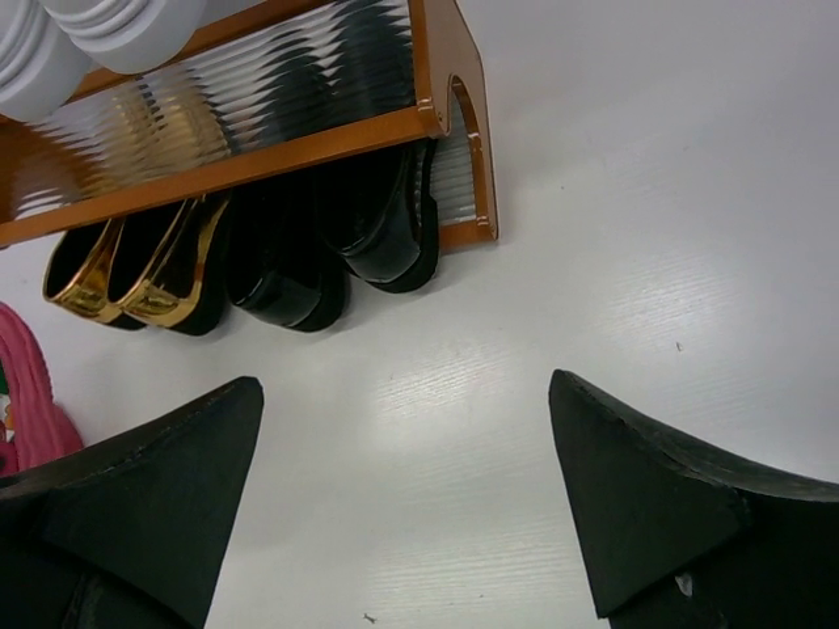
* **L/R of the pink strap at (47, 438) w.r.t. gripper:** left
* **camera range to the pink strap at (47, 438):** 16.0 inches
